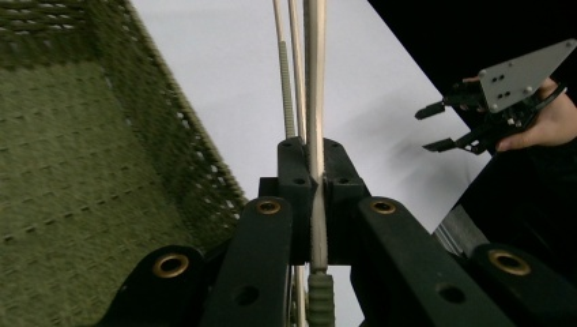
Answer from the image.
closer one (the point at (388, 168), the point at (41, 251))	the point at (41, 251)
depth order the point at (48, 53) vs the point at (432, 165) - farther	the point at (432, 165)
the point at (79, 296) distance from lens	22.1 cm
